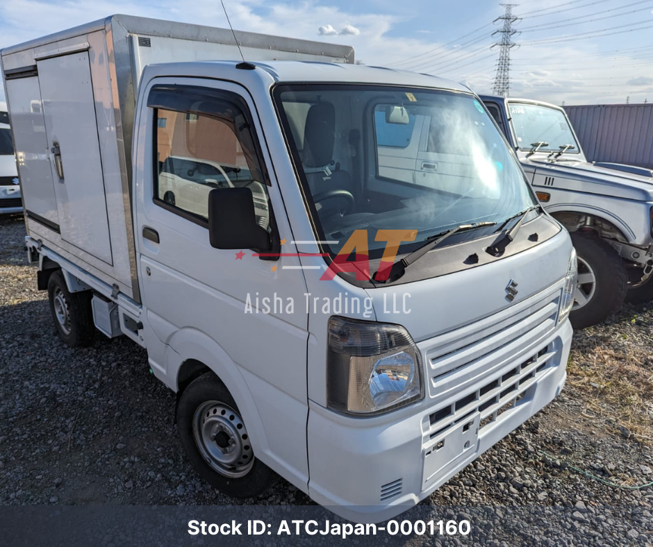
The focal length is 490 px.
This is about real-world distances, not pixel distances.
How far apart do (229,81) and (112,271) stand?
1.80 metres

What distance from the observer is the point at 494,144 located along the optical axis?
10.0ft

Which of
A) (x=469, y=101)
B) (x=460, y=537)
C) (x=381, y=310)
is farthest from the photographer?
(x=469, y=101)

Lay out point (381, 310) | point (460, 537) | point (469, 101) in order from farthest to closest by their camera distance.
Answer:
point (469, 101)
point (460, 537)
point (381, 310)

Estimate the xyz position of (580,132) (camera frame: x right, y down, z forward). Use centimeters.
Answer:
(851, -474, 1650)

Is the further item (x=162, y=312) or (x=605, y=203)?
(x=605, y=203)

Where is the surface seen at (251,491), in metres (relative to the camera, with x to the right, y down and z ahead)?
(-0.41, 1.18, 2.68)

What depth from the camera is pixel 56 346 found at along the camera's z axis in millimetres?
4828

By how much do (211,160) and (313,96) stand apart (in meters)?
0.63

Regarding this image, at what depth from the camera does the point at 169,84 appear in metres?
2.69

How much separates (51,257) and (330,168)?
133 inches

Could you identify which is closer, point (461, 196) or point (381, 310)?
point (381, 310)

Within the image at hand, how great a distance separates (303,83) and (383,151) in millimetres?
805

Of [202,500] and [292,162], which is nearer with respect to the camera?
[292,162]

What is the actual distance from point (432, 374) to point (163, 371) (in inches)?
71.0

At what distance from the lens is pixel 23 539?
2.61 m

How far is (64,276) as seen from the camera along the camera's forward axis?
4.50m

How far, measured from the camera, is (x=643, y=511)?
9.11 feet

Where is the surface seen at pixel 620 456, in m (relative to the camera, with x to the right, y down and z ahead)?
(1.93, 1.20, 3.23)

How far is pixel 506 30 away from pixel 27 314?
49.2m

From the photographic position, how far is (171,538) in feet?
8.52

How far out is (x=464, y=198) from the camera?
8.73 feet

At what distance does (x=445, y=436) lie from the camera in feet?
6.98
